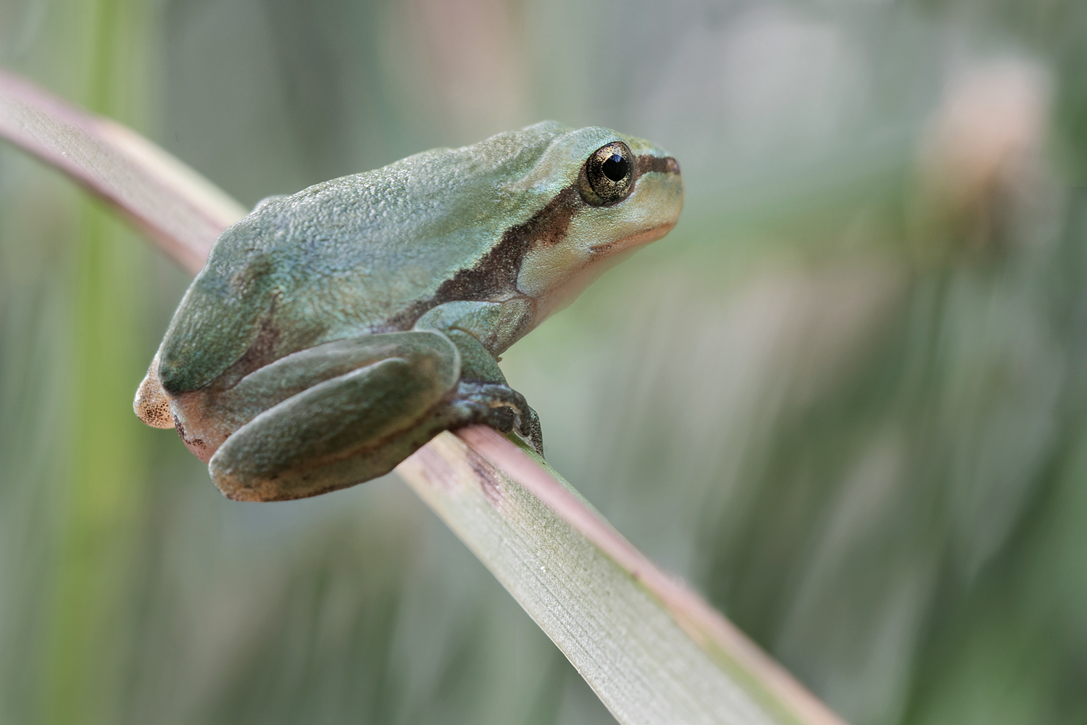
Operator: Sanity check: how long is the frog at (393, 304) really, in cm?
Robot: 3.7 centimeters
